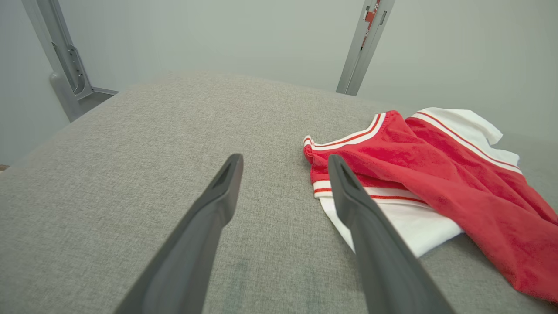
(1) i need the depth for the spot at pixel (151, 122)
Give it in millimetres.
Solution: 260 millimetres
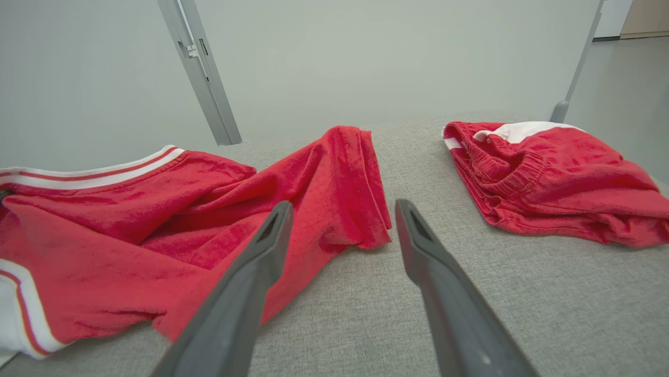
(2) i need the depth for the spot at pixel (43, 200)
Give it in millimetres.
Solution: 206 millimetres
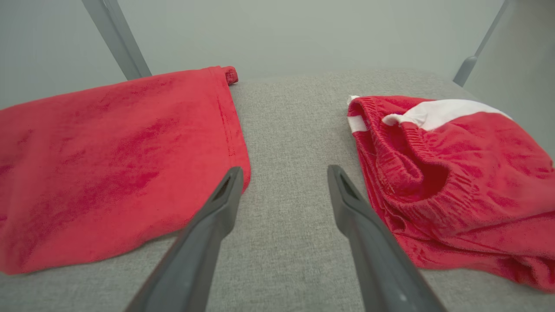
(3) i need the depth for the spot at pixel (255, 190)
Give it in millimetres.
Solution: 174 millimetres
